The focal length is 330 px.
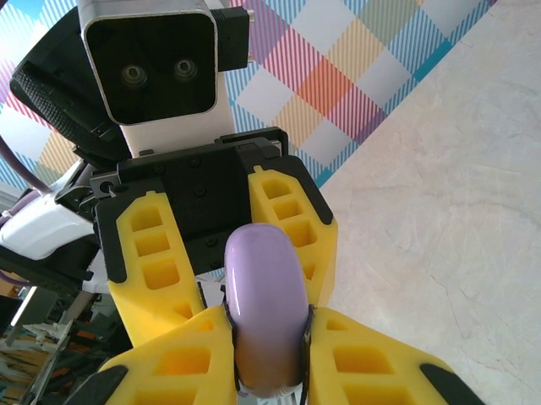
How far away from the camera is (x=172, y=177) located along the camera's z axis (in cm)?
14.8

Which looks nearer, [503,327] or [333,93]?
[503,327]

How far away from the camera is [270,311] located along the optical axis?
0.252 feet

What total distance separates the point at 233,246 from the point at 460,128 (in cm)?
52.2

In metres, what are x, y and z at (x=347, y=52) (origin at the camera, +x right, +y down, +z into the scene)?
(0.157, -0.295, 0.643)

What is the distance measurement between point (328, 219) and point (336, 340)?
0.060m

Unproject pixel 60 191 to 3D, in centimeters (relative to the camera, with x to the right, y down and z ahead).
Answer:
(-21.1, -1.2, 33.8)

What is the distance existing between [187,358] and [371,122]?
735 mm

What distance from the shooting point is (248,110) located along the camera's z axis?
26.88 inches

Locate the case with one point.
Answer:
(264, 287)

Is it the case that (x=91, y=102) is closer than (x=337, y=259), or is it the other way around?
(x=91, y=102)

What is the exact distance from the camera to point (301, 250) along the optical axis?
0.383 feet

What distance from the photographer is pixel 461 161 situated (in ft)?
1.525

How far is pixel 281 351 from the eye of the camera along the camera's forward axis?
77mm

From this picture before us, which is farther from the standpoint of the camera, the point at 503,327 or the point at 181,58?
the point at 503,327

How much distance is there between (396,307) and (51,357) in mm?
3435

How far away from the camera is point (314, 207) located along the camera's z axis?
12.9 centimetres

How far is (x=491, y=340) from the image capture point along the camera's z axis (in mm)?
332
